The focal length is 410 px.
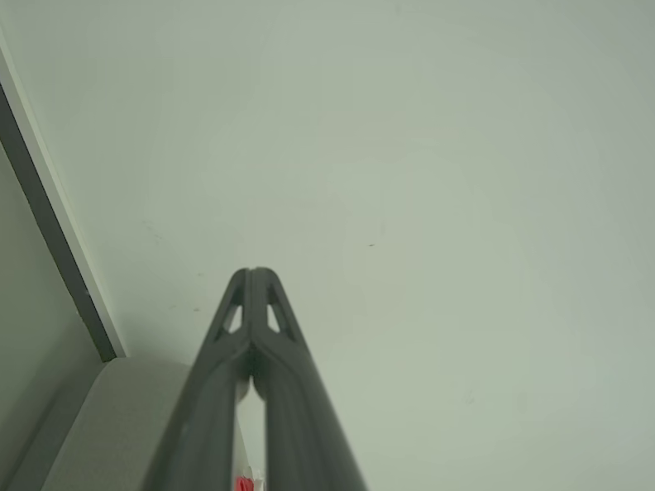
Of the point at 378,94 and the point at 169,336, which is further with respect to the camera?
the point at 169,336

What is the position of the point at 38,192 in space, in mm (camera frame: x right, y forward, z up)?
(-470, 589, 91)

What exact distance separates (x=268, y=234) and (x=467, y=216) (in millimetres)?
299

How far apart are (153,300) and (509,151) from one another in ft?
2.048

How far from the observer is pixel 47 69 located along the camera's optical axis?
0.506 metres

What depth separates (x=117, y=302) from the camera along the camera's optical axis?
719 millimetres

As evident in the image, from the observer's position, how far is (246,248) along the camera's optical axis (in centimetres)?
68.6

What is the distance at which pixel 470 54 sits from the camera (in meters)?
0.541

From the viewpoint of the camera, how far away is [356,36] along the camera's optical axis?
0.536m

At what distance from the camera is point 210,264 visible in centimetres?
69.6

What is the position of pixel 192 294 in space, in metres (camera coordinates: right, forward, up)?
(-0.252, 0.728, -0.092)

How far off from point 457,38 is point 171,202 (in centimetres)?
45.4

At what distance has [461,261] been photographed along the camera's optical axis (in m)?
0.665

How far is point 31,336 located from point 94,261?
0.173 meters

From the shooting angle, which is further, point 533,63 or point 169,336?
point 169,336

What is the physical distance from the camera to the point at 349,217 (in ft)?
2.082

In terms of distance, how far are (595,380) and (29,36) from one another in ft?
3.506

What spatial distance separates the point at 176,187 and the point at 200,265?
0.501 feet

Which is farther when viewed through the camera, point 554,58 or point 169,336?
point 169,336

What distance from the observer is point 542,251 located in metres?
0.663

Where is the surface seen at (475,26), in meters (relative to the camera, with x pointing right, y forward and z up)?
(0.172, 0.527, 0.261)
